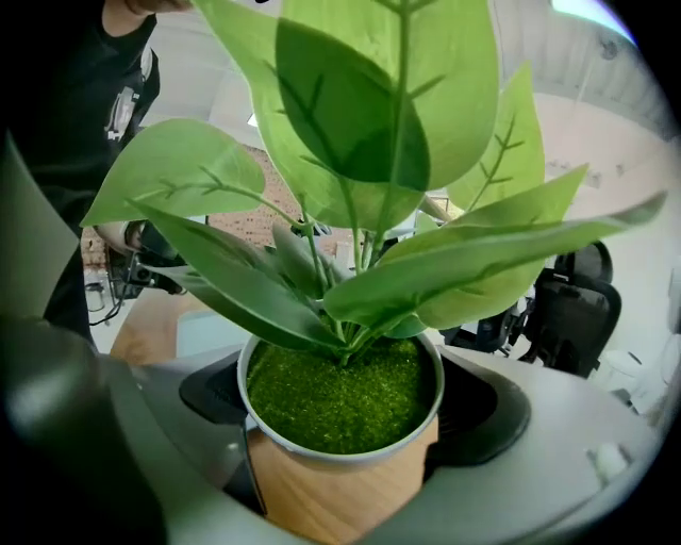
Question: how about point (281, 186), is it farther than 8 ft from the camera
Write 1 for yes and 0 for no.
Answer: 1

Question: Which is farther away in this picture, point (287, 211) or point (475, 326)?
Answer: point (287, 211)

Question: In three-dimensional space, how far apart are point (281, 186) and point (287, 211), in feet? Digits only.
Answer: 1.7

Question: Which is more close to camera, point (347, 250) or point (238, 233)?
Answer: point (238, 233)

Question: distance camera point (267, 194)
[feet] Digits only.
Answer: 9.1

